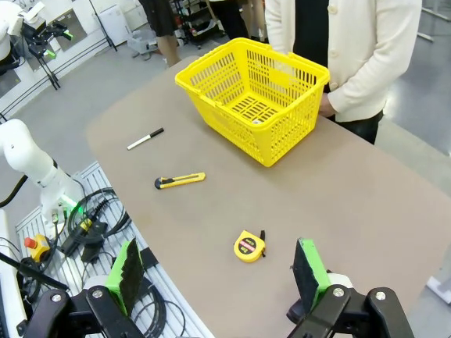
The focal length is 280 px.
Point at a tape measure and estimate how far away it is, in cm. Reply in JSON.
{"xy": [249, 246], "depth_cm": 57.4}
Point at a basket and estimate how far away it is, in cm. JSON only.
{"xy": [256, 94], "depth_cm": 89.9}
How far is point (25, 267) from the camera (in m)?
0.565
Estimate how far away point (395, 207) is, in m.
0.551
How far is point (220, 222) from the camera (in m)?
0.655
